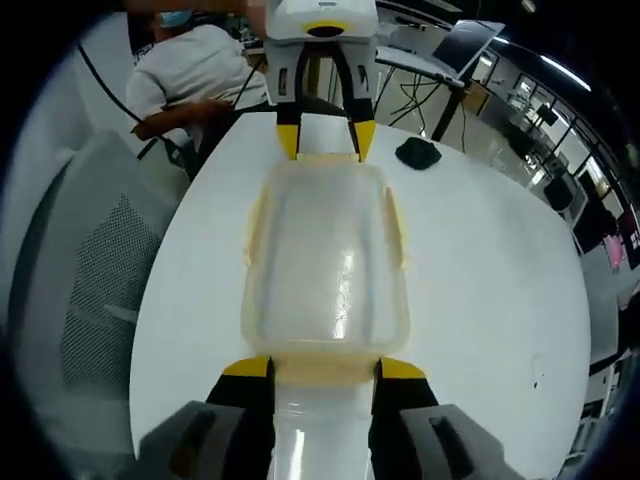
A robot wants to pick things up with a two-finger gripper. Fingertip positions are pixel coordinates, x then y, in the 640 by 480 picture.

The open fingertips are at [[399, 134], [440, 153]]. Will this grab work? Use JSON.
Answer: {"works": false, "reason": "misses"}

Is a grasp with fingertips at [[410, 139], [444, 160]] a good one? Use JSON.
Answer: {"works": false, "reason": "slips"}

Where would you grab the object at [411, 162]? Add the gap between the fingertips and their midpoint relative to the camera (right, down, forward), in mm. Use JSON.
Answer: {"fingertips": [[395, 145], [439, 167]], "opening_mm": 90, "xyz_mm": [172, -177, 316]}

